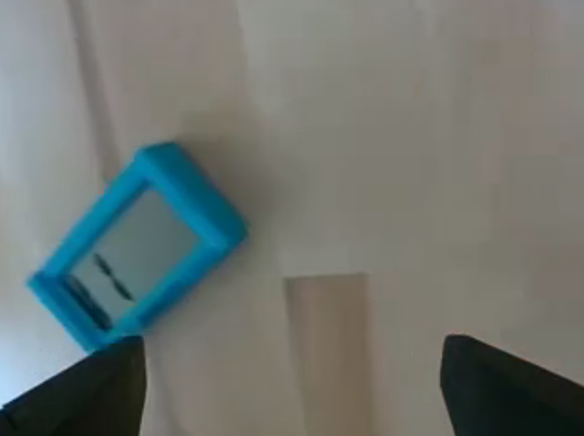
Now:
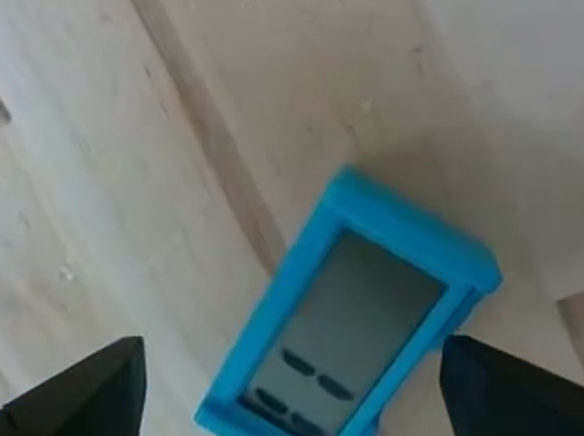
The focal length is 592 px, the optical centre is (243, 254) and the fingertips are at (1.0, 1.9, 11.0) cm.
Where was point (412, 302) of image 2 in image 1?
[179, 247]
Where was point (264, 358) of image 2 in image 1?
[82, 256]
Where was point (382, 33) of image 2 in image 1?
[214, 60]
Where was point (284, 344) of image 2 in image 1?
[96, 250]
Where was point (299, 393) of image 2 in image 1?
[99, 286]
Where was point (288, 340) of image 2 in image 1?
[99, 248]
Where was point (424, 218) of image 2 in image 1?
[206, 195]
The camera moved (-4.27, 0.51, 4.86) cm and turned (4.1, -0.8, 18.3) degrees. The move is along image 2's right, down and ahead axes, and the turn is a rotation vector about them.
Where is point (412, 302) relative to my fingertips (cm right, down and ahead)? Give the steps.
In image 1: (179, 247)
Lens distortion: small
Without the rotation = (179, 247) rotated by (-4.1, 0.8, -18.3) degrees = (195, 308)
Shift in x = 195 − 412 = -217 px
Pixels from centre = 195 − 243 = -48 px
Depth = (focal length × move right − pixels from centre × move ahead) ÷ shift = (592 × (-4.27) − (-48) × 4.86) ÷ (-217) = (-2527.84 − (-233.28)) ÷ (-217) = -2294.56 ÷ (-217) = 10.6 cm
Right of the camera = (x − centre x) × depth ÷ focal length = (412 − 243) × 10.6 ÷ 592 = 3.0 cm
Down from the camera = (y − centre y) × depth ÷ focal length = (302 − 254) × 10.6 ÷ 592 = 0.9 cm
From the fingertips = (right, down, depth) − fingertips = (3.0, 0.9, 10.6) − (1.0, 1.9, 11.0) = (2.0, -1.0, -0.4) cm
Is that point where the fingertips would close? maybe
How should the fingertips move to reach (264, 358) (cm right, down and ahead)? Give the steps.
In image 1: (82, 256)
Lens distortion: small
Without the rotation = (82, 256) rotated by (-4.1, 0.8, -18.3) degrees = (105, 347)
Shift in x = 105 − 264 = -159 px
Pixels from centre = 105 − 243 = -138 px
Depth = (focal length × move right − pixels from centre × move ahead) ÷ shift = (592 × (-4.27) − (-138) × 4.86) ÷ (-159) = (-2527.84 − (-670.68)) ÷ (-159) = -1857.16 ÷ (-159) = 11.7 cm
Right of the camera = (x − centre x) × depth ÷ focal length = (264 − 243) × 11.7 ÷ 592 = 0.4 cm
Down from the camera = (y − centre y) × depth ÷ focal length = (358 − 254) × 11.7 ÷ 592 = 2.1 cm
From the fingertips = (right, down, depth) − fingertips = (0.4, 2.1, 11.7) − (1.0, 1.9, 11.0) = (-0.6, 0.2, 0.7) cm
Is that point where the fingertips would close? maybe
